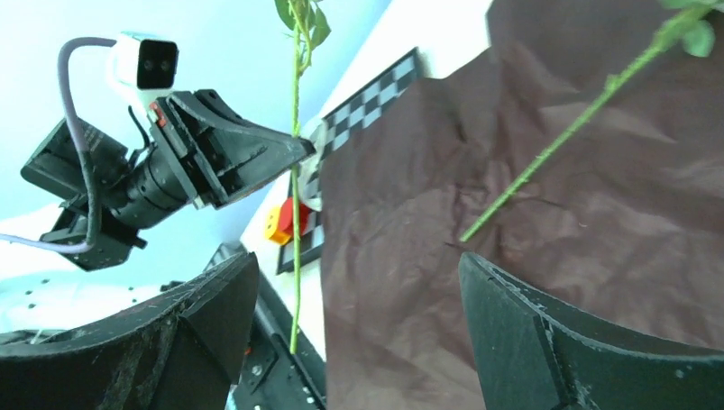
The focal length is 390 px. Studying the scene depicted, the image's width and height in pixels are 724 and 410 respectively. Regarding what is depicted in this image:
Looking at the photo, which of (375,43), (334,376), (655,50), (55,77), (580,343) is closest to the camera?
(580,343)

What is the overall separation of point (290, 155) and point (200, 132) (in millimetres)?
79

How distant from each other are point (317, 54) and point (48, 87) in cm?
49.9

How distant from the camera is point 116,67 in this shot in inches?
12.34

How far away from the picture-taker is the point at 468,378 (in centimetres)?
35.1

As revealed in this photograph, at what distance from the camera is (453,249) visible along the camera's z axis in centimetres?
42.9

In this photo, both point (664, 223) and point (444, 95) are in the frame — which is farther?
point (444, 95)

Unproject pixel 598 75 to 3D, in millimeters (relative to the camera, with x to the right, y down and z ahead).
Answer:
(244, -134, 396)

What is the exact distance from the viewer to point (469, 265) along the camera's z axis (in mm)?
137

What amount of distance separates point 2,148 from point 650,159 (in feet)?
2.97

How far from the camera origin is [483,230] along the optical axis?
1.355 ft

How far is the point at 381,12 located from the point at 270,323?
2.408ft

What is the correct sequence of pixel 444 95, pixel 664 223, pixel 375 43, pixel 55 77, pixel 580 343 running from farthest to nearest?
pixel 375 43 → pixel 55 77 → pixel 444 95 → pixel 664 223 → pixel 580 343

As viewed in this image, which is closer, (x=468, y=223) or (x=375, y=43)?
(x=468, y=223)

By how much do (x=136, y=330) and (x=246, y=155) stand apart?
0.850ft

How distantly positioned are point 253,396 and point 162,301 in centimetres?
52.9

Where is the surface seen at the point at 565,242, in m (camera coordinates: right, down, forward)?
(0.183, 0.034, 0.346)

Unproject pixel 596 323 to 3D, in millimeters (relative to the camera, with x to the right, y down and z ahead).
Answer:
(50, 25, 82)

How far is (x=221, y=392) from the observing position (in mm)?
113

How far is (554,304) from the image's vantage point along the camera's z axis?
9.4 centimetres

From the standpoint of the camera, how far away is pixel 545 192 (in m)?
0.38

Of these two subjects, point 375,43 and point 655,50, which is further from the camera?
point 375,43

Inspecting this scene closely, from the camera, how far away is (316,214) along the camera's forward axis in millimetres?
629
